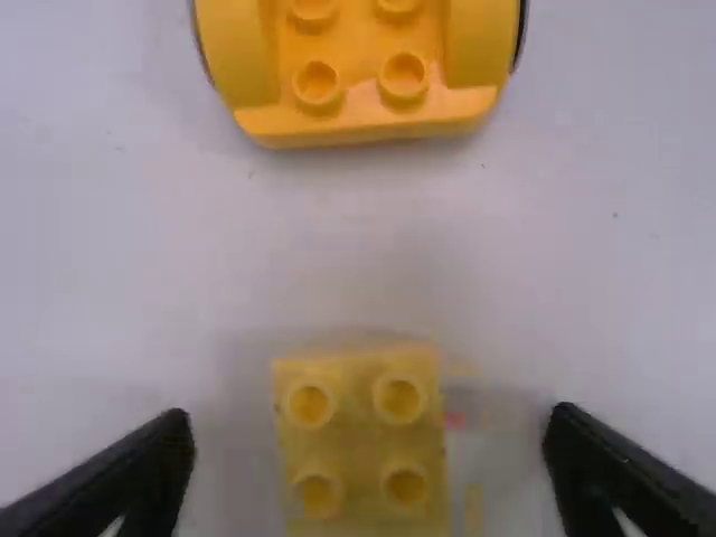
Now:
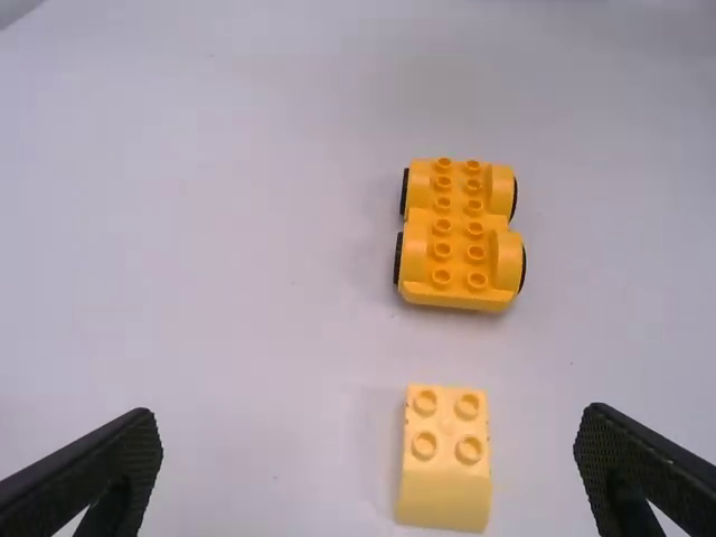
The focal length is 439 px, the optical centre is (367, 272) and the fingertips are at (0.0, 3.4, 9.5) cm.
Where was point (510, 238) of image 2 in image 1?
out of view
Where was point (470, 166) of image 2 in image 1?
out of view
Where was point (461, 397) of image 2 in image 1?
[379, 392]
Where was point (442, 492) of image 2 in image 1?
out of view
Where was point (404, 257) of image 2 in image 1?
[212, 51]
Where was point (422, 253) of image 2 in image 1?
[253, 27]
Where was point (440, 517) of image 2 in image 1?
out of view
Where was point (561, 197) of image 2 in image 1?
out of view
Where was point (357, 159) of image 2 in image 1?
out of view
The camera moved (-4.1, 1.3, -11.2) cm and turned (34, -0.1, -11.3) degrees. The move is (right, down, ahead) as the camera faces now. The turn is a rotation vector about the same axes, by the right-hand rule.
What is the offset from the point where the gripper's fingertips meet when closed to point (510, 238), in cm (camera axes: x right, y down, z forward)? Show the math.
Match in image 1: out of view, so can't triangulate
Depth by eye ~ 20.1 cm
Right of the camera = (x - centre x) * depth / focal length = (510 - 367) * 20.1 / 439 = 6.5 cm
Down from the camera = (y - centre y) * depth / focal length = (238 - 272) * 20.1 / 439 = -1.6 cm
Offset = (right, down, depth) - fingertips = (6.5, -1.6, 20.1) - (0.0, 3.4, 9.5) = (6.5, -5.0, 10.6) cm
Between the fingers? no
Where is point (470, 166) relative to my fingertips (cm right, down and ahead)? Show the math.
Match in image 1: out of view, so can't triangulate
Depth by eye ~ 24.6 cm
Right of the camera = (x - centre x) * depth / focal length = (470 - 367) * 24.6 / 439 = 5.8 cm
Down from the camera = (y - centre y) * depth / focal length = (166 - 272) * 24.6 / 439 = -5.9 cm
Offset = (right, down, depth) - fingertips = (5.8, -5.9, 24.6) - (0.0, 3.4, 9.5) = (5.8, -9.3, 15.1) cm
Between the fingers? no
